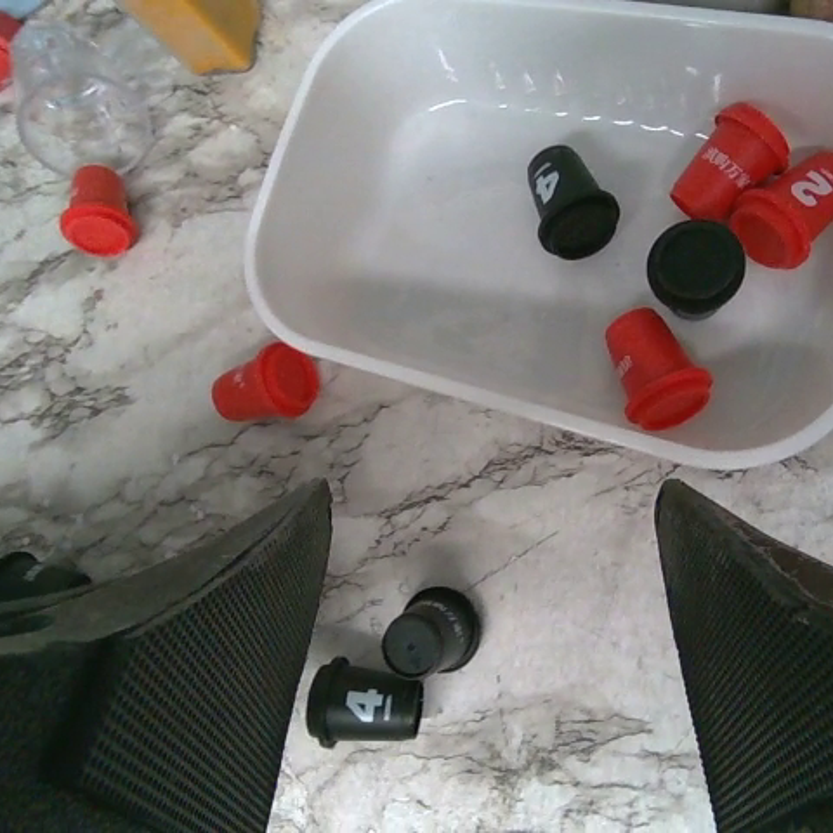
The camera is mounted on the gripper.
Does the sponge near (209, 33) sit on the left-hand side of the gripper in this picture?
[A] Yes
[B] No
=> A
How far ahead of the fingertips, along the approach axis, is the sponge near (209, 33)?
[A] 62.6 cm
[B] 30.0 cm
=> B
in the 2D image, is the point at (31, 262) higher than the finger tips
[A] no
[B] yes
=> B
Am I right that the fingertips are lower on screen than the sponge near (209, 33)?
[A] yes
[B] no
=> A
